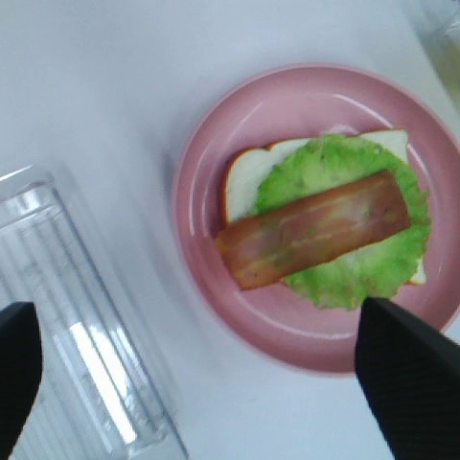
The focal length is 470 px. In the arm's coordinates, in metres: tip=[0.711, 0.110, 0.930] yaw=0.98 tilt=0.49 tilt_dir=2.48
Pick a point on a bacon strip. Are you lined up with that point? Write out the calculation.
Bacon strip: pixel (308, 232)
Spot straight below the gripper: (180, 290)
Offset right in the picture ~ 0.079 m
Offset up in the picture ~ 0.038 m
Picture right, in the arm's axes = (cos(yaw), sin(yaw)) = (cos(0.98), sin(0.98)) = (0.557, 0.830)
Picture up, in the arm's axes = (-sin(yaw), cos(yaw)) = (-0.830, 0.557)
Move = offset right * picture right + offset up * picture up = 0.079 * (0.557, 0.830) + 0.038 * (-0.830, 0.557) = (0.012, 0.087) m
New position = tip + move = (0.711, 0.110) + (0.012, 0.087) = (0.723, 0.197) m
Distance to move = sqrt(0.012**2 + 0.087**2) = 0.088 m
Lined up (within 0.02 m)? 0.088 >= 0.02, so no
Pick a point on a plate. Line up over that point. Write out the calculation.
Plate: pixel (306, 100)
Spot straight below the gripper: (180, 290)
Offset right in the picture ~ 0.087 m
Offset up in the picture ~ 0.136 m
Picture right, in the arm's axes = (cos(yaw), sin(yaw)) = (cos(0.98), sin(0.98)) = (0.557, 0.830)
Picture up, in the arm's axes = (-sin(yaw), cos(yaw)) = (-0.830, 0.557)
Move = offset right * picture right + offset up * picture up = 0.087 * (0.557, 0.830) + 0.136 * (-0.830, 0.557) = (-0.064, 0.148) m
New position = tip + move = (0.711, 0.110) + (-0.064, 0.148) = (0.647, 0.258) m
Distance to move = sqrt((-0.064)**2 + 0.148**2) = 0.161 m
Lined up before the move (within 0.02 m)? 0.161 >= 0.02, so no
